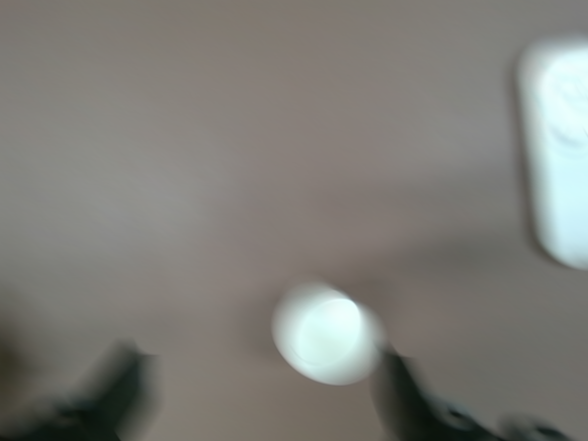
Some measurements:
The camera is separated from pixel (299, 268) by 0.423m.
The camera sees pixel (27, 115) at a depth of 0.410m.
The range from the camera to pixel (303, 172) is 0.417m.
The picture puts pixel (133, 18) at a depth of 0.405m.
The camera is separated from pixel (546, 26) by 0.411m.
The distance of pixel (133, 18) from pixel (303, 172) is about 0.237m.
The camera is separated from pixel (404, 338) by 0.429m.
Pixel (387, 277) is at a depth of 0.425m.
